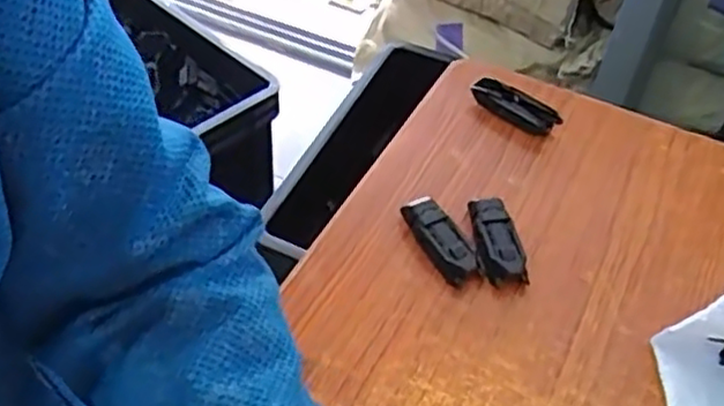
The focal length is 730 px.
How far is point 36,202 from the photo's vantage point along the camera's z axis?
0.877ft

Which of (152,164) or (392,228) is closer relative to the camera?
(152,164)

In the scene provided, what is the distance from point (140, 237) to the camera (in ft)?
0.97

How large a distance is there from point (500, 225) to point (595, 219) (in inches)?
2.77

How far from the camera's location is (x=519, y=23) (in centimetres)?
129.9

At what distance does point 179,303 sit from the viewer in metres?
0.30

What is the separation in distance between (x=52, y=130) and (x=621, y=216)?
34.7 centimetres

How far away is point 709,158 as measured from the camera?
1.654ft

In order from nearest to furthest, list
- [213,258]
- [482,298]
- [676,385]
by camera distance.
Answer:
[213,258] < [676,385] < [482,298]

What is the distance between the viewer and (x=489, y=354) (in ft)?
1.28

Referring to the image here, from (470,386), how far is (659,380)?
0.328 ft

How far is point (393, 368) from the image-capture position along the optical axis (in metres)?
0.38

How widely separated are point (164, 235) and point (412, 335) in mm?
156

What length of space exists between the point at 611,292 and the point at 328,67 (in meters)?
1.14

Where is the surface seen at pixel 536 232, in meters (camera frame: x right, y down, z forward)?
(0.108, 0.018, 0.455)

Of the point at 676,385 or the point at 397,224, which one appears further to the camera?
the point at 397,224

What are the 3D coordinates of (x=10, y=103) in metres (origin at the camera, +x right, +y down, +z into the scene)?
(-0.119, -0.034, 0.248)

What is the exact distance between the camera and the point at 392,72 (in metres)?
0.99

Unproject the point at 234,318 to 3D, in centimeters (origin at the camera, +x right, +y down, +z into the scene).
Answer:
(-5.4, 4.9, 30.9)

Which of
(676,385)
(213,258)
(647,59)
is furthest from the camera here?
(647,59)

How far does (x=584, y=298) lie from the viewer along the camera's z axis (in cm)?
42.0

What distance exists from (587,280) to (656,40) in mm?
1106

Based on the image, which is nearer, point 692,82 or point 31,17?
point 31,17
